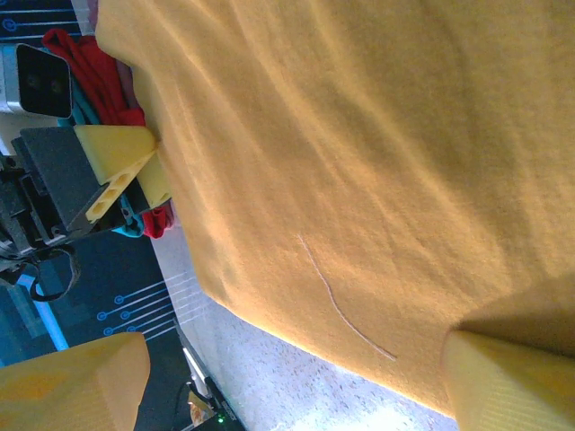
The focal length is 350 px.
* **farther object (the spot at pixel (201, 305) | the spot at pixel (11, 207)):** spot at pixel (201, 305)
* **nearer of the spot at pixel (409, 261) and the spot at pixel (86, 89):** spot at pixel (409, 261)
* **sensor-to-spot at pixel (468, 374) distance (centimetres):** 8
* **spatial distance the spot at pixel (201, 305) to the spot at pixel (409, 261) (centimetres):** 38
